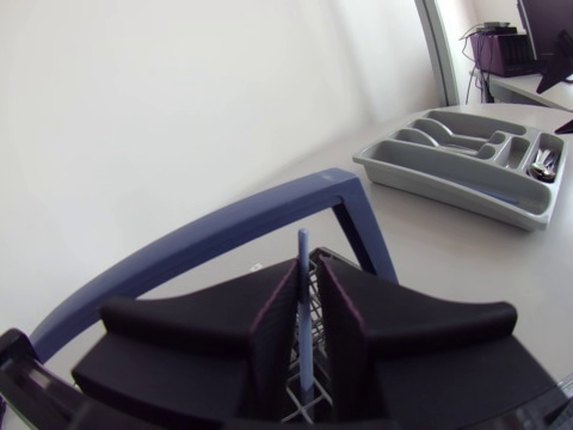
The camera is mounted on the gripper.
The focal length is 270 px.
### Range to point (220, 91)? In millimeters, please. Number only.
577

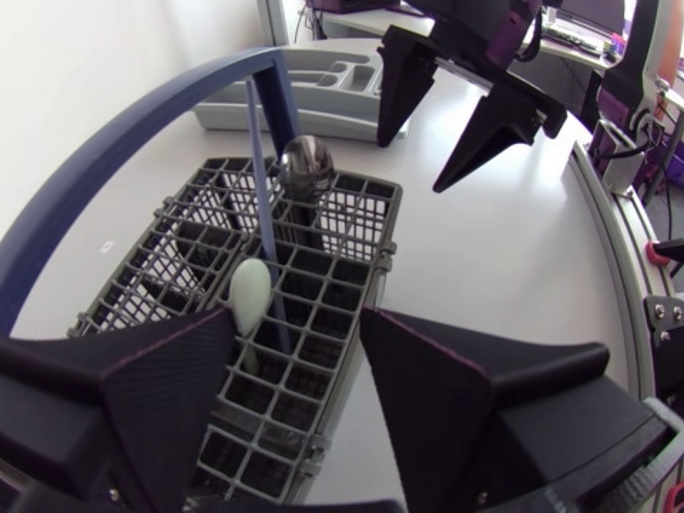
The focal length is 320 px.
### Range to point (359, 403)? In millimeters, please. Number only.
229

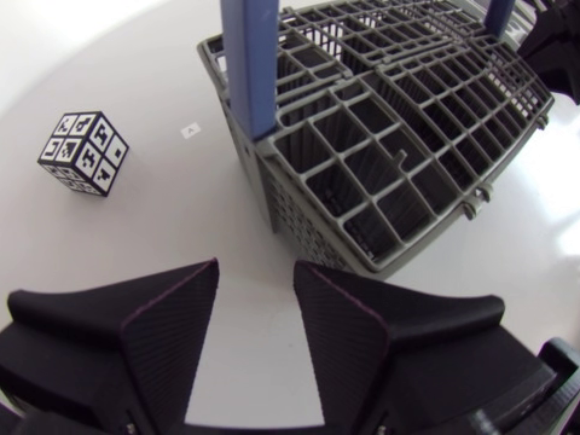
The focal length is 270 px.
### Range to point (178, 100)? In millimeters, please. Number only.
265

